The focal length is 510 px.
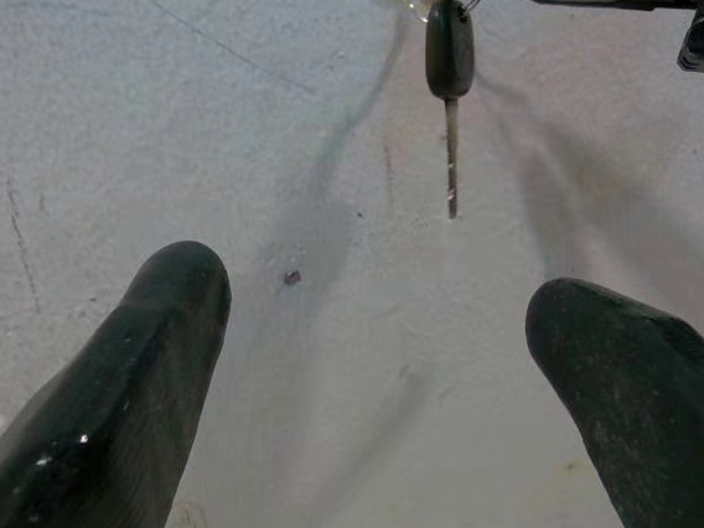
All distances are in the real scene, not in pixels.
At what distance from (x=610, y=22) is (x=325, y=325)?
0.597 feet

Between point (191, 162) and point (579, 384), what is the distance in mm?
166

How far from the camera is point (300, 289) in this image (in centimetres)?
23.0

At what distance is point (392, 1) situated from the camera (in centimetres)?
19.9

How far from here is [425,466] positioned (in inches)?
11.07

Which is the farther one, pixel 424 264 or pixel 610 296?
pixel 424 264

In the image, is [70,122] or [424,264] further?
[424,264]

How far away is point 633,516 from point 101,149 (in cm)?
19.8

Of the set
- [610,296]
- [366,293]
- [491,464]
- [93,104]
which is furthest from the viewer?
[491,464]

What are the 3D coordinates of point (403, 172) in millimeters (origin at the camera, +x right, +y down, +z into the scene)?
(23, -41, 226)

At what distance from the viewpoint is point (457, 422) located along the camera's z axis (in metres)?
0.28

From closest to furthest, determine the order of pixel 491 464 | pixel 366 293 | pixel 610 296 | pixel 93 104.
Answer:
pixel 610 296
pixel 93 104
pixel 366 293
pixel 491 464

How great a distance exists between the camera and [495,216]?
0.780ft

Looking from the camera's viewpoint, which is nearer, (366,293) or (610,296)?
(610,296)

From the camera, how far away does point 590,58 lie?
0.22 metres

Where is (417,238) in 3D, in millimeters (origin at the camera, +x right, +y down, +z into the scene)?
(30, -12, 233)

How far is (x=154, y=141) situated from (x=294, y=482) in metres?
0.18

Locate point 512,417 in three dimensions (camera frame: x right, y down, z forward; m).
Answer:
(0.090, 0.086, 0.284)

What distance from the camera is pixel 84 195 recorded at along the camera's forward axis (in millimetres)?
197

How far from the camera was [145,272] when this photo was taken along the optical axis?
0.291 ft

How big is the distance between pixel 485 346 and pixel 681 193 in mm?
126

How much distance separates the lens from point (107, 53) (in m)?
0.18
